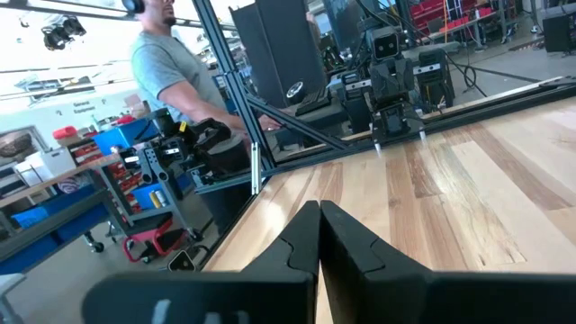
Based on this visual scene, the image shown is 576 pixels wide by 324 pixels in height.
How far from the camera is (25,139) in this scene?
3.540m

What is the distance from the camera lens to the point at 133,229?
2.665m

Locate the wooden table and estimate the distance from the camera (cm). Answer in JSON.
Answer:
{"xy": [468, 194], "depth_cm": 42.1}

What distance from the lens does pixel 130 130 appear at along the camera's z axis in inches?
98.29

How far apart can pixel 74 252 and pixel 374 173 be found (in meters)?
3.991

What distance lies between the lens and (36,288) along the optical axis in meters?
2.773

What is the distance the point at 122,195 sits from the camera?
269.1cm

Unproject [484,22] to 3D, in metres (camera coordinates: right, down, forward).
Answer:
(2.821, -2.087, 4.243)

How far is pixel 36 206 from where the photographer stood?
260.5 centimetres

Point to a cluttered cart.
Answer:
(135, 184)

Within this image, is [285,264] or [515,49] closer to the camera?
[285,264]

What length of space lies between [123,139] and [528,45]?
5173 millimetres

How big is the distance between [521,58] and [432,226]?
466.8 centimetres

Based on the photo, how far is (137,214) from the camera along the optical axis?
2.655 m

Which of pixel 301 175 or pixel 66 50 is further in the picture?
pixel 66 50

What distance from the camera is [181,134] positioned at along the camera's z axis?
0.733 m

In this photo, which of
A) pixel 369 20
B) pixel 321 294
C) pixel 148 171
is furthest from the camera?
pixel 148 171

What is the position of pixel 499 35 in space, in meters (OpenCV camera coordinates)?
(3.050, -1.892, 4.249)

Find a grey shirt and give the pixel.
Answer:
(171,67)

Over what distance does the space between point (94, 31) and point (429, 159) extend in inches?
182.59
